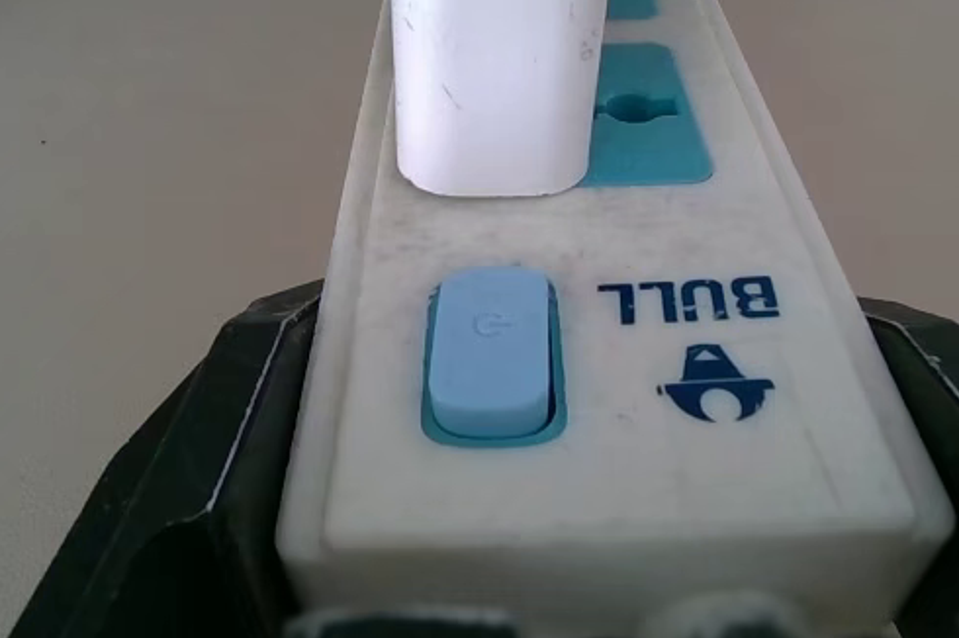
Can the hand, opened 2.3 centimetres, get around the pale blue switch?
Yep.

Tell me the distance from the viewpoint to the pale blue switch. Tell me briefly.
6.9 centimetres from the camera.

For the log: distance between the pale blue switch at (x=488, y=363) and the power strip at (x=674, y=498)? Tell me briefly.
Looks like 1.9 centimetres.

